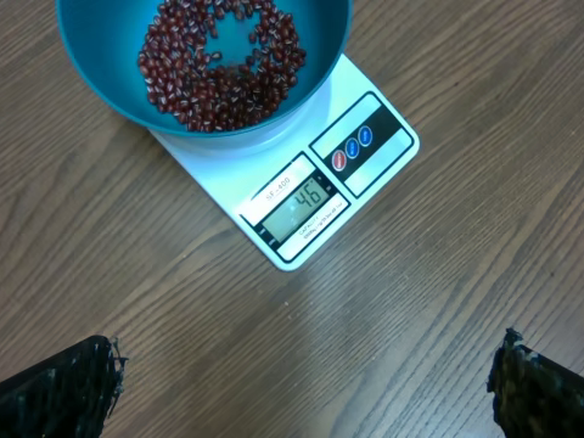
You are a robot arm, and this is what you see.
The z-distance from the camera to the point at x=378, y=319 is 309 mm.
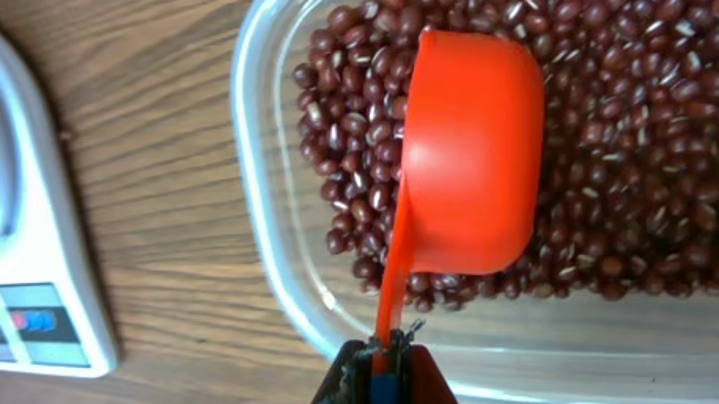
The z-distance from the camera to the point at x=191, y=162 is 255 mm.
